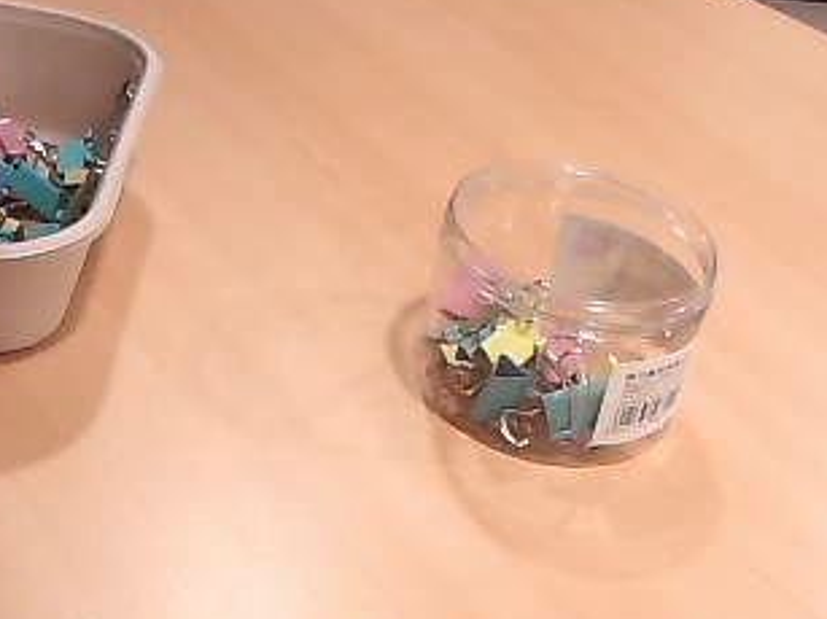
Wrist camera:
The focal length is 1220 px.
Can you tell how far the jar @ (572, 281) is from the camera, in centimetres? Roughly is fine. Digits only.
45

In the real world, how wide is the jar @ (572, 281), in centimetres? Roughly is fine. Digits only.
9

